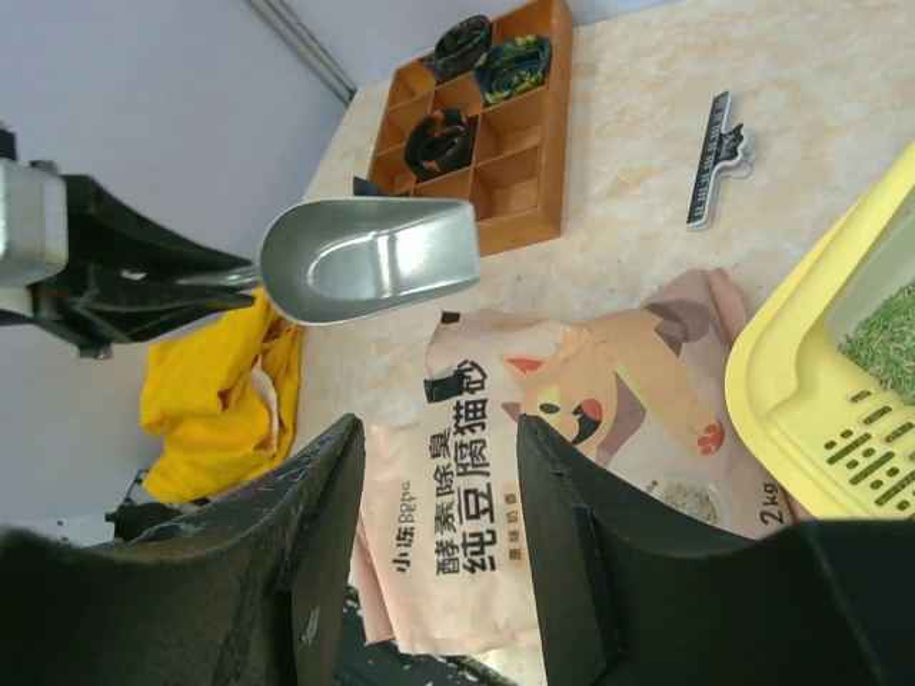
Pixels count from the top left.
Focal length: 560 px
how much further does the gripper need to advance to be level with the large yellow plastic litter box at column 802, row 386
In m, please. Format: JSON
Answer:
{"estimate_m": 0.093}
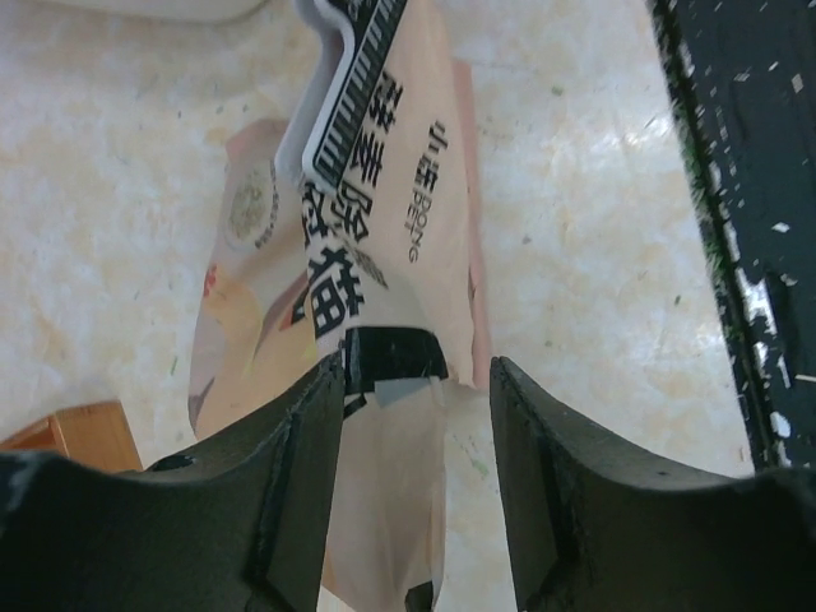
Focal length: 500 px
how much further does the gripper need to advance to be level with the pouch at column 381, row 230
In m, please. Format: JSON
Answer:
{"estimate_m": 0.072}
